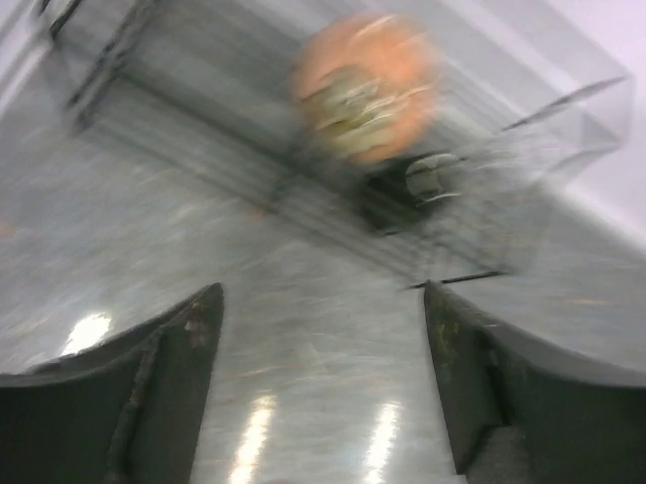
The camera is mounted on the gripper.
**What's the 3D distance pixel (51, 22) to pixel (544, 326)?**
roughly 81.2cm

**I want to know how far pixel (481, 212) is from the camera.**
roughly 66.3cm

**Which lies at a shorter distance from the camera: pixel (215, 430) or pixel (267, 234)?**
pixel (215, 430)

